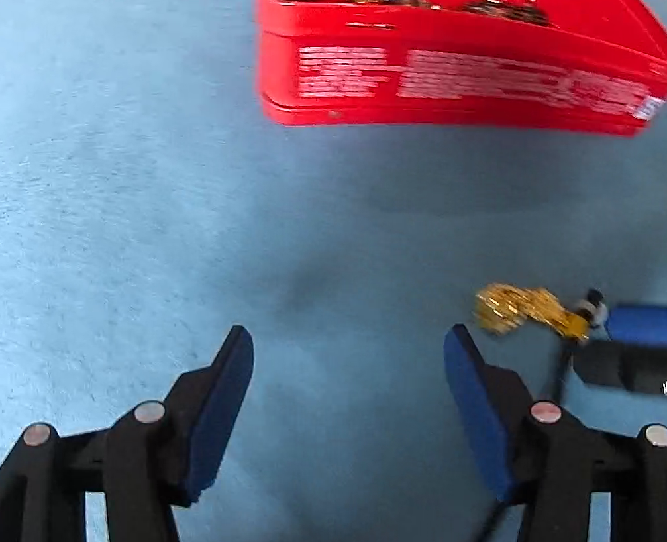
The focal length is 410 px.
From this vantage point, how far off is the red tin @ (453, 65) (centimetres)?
15.3 centimetres
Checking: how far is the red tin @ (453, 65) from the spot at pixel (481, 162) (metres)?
0.051 metres
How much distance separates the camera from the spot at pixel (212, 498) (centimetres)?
12.2 centimetres
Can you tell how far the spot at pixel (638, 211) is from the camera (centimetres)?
18.5 centimetres
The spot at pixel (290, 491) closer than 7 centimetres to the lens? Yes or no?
no
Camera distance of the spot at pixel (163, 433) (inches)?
2.9 inches
